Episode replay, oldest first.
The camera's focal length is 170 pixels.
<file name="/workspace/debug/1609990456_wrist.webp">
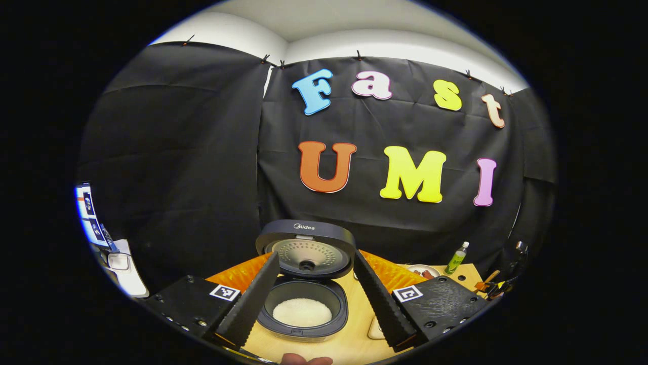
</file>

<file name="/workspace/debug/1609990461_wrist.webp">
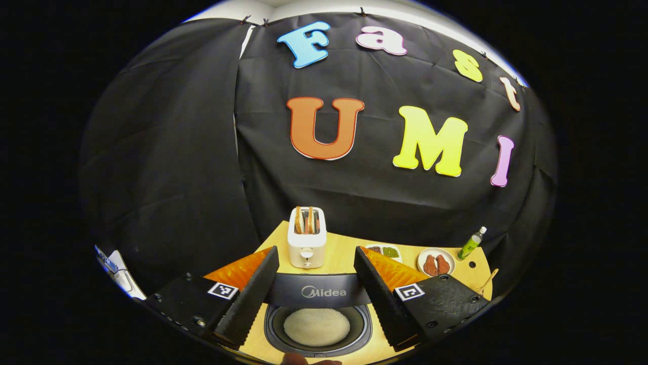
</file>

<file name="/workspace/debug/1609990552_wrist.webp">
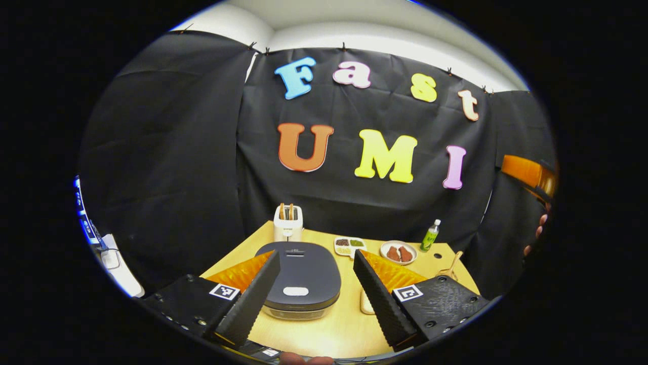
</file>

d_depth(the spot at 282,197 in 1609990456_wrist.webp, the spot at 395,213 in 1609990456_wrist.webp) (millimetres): 160
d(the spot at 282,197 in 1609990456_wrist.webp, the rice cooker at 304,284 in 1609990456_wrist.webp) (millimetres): 599
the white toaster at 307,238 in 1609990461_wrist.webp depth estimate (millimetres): 419
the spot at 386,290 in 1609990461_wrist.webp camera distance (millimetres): 71
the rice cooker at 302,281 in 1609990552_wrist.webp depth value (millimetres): 273
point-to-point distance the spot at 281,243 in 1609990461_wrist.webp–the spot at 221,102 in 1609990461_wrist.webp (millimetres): 708
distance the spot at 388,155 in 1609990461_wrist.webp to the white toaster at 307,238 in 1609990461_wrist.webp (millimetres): 459
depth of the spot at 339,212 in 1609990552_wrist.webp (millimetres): 868
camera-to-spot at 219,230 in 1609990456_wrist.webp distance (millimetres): 698
